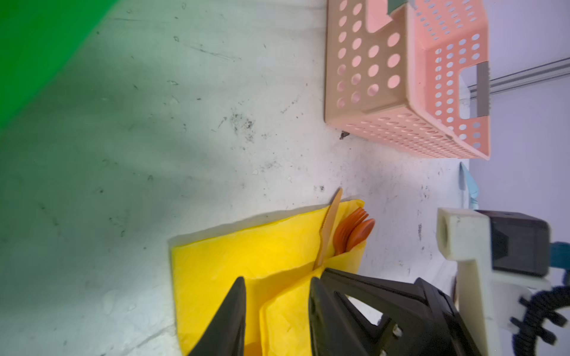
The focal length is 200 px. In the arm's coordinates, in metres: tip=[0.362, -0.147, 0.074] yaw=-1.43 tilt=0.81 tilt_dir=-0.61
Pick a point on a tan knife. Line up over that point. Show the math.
Tan knife: pixel (331, 214)
Where the gripper would land: (230, 259)
Error right in the picture ≈ 0.106 m
Error up in the picture ≈ 0.023 m
Picture right, in the arm's axes = (cos(yaw), sin(yaw)) = (cos(-1.43), sin(-1.43)) = (0.140, -0.990)
Picture up, in the arm's axes = (-sin(yaw), cos(yaw)) = (0.990, 0.140)
Move = error right × picture right + error up × picture up = 0.106 × (0.140, -0.990) + 0.023 × (0.990, 0.140) = (0.038, -0.102) m
Goal = tip + move = (0.362, -0.147) + (0.038, -0.102) = (0.400, -0.249) m
Length of the move = √(0.038² + (-0.102)²) = 0.109 m
Lined up before the move (within 0.02 m)? 0.109 ≥ 0.02, so no
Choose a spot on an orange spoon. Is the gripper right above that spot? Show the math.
Orange spoon: pixel (363, 230)
Where the gripper would land: (230, 259)
Error right in the picture ≈ 0.146 m
Error up in the picture ≈ 0.006 m
Picture right, in the arm's axes = (cos(yaw), sin(yaw)) = (cos(-1.43), sin(-1.43)) = (0.140, -0.990)
Picture up, in the arm's axes = (-sin(yaw), cos(yaw)) = (0.990, 0.140)
Move = error right × picture right + error up × picture up = 0.146 × (0.140, -0.990) + 0.006 × (0.990, 0.140) = (0.026, -0.144) m
Goal = tip + move = (0.362, -0.147) + (0.026, -0.144) = (0.388, -0.291) m
Length of the move = √(0.026² + (-0.144)²) = 0.146 m
Lined up (within 0.02 m)? 0.146 ≥ 0.02, so no
